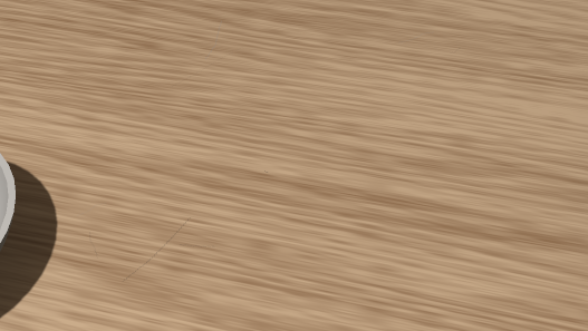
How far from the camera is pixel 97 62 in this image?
451 millimetres

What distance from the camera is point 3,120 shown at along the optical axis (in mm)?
424

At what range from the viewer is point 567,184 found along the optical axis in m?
0.385

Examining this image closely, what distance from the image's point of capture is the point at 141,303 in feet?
1.152

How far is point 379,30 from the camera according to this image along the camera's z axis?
459 millimetres

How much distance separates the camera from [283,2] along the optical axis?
1.569 feet
